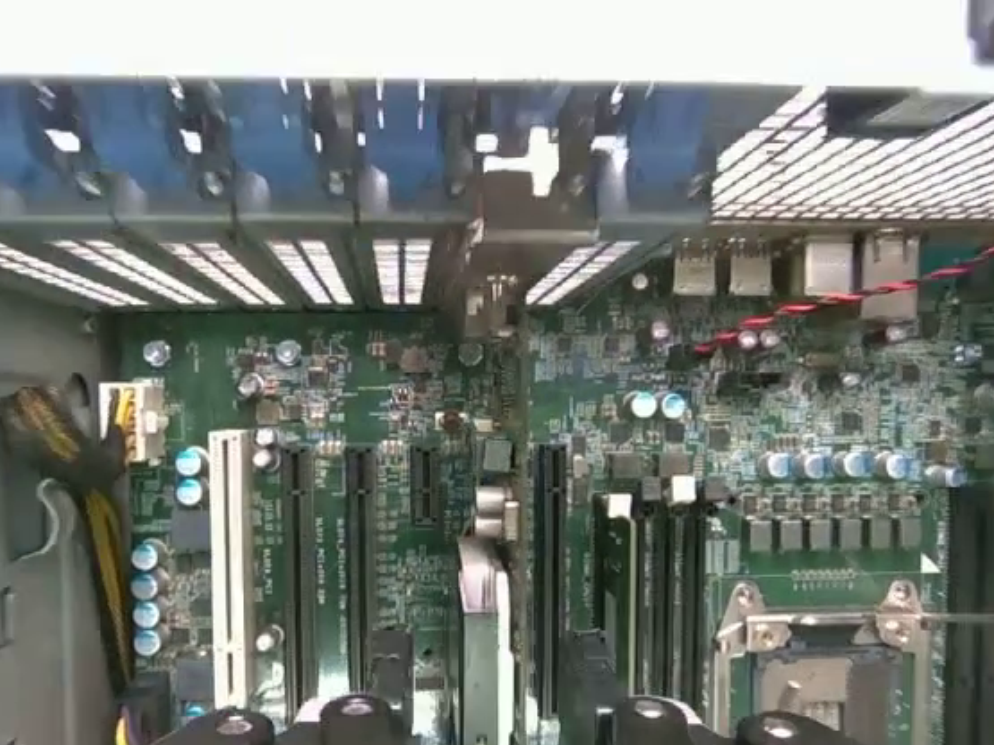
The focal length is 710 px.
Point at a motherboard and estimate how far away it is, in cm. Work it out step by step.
Location: (704, 470)
Edges: (134, 576), (947, 526)
Apparent size = √((947 - 134)² + (576 - 526)²) = 815 px
Actual size ≈ 27.3 cm
Depth = focal length × actual size / apparent size = 710 × 27.3 / 815 = 23.8 cm
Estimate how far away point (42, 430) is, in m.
0.158
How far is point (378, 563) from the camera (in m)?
0.231
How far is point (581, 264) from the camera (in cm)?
15.8
